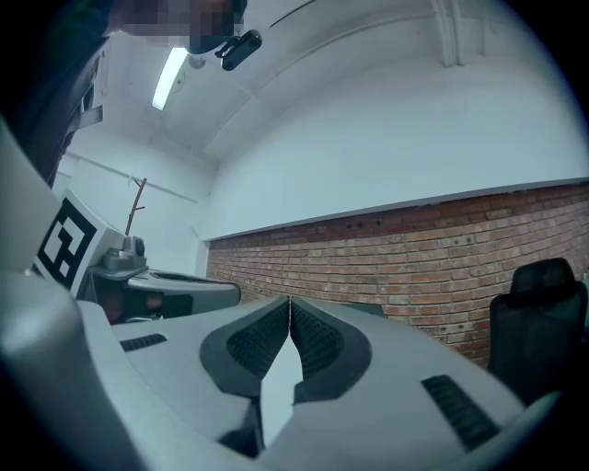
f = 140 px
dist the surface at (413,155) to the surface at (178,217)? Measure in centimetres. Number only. 303.1
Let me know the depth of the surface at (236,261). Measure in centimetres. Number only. 165.6
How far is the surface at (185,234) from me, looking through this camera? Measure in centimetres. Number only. 209.4
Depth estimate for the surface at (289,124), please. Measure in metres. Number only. 1.443
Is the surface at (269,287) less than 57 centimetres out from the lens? No
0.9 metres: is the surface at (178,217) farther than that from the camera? Yes
